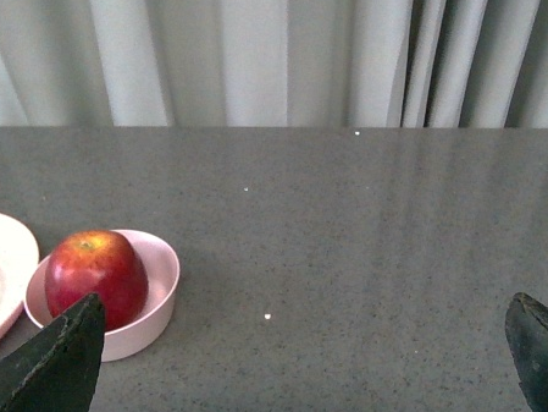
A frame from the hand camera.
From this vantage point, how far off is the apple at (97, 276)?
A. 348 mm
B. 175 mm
A.
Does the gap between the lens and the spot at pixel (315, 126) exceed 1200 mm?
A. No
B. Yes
A.
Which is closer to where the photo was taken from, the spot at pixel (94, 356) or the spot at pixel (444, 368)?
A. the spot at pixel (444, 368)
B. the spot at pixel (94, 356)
B.
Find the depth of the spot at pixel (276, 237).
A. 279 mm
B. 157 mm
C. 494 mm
C.
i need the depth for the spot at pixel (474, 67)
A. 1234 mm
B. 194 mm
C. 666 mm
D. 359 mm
C.
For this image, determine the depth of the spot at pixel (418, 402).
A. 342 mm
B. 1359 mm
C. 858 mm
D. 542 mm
A.
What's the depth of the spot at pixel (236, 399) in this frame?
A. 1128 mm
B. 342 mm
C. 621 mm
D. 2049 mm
B.
